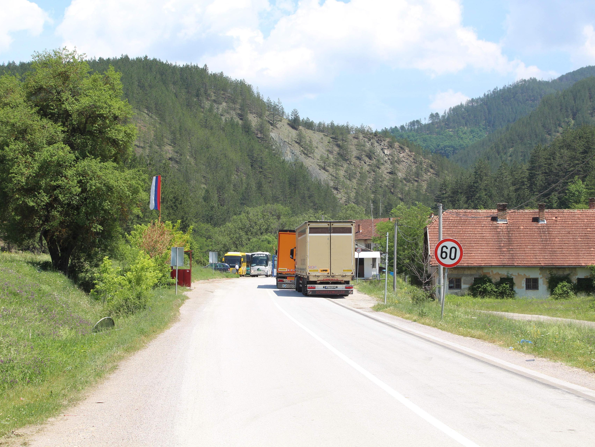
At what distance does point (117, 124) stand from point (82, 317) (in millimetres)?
13984

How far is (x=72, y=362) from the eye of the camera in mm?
9355

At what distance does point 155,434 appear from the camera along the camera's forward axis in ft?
18.2

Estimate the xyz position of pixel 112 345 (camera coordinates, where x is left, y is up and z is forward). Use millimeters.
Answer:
(4093, -2709, 11332)

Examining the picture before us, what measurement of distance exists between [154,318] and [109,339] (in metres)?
4.09

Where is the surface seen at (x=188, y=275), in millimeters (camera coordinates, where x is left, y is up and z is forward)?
(7473, -3583, 34872)

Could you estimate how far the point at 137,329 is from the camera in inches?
544

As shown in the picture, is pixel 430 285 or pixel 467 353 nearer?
pixel 467 353

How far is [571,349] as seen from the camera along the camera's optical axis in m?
11.0

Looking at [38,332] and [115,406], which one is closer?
[115,406]

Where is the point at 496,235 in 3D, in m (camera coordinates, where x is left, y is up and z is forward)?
(-16.96, -1.05, 42.86)

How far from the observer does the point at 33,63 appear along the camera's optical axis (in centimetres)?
2603

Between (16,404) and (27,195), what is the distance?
797 inches

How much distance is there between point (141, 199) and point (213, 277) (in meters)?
27.8

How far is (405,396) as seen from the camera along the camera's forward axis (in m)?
7.15

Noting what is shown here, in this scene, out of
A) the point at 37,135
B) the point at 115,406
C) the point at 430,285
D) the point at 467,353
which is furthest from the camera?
the point at 430,285

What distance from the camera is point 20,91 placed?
25842 mm

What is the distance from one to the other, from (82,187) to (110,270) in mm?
6430

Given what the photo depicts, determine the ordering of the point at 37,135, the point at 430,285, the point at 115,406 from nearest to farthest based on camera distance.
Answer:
the point at 115,406
the point at 37,135
the point at 430,285

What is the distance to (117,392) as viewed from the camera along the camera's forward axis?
7608 millimetres

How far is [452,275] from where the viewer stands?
41.2 m

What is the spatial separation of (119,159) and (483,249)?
95.7 ft

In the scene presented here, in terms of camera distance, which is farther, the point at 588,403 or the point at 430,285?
the point at 430,285
